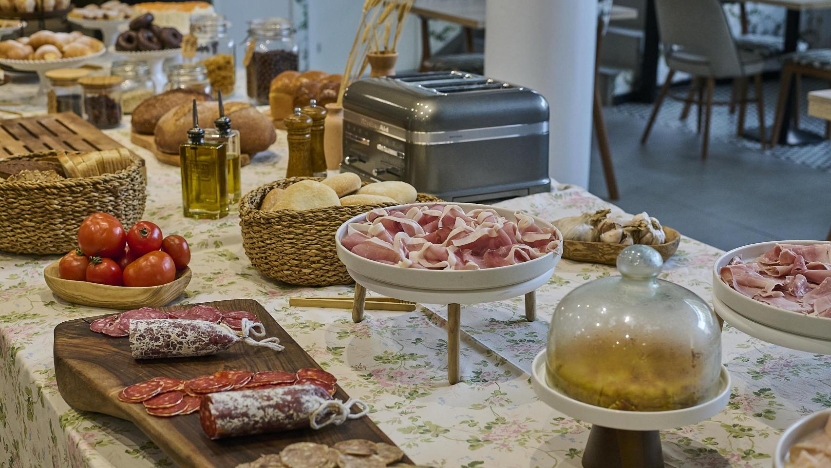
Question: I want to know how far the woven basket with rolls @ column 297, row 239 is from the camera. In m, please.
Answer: 1.9 m.

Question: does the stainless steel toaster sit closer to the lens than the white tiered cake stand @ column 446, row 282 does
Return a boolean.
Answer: False

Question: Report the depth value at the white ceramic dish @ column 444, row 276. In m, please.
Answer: 1.6 m.

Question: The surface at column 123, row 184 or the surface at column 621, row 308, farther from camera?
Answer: The surface at column 123, row 184.

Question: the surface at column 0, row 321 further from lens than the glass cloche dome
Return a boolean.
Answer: True

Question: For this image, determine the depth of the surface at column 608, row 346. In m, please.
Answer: 1.3 m.

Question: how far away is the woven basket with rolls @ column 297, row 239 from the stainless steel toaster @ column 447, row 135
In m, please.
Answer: 0.4 m.

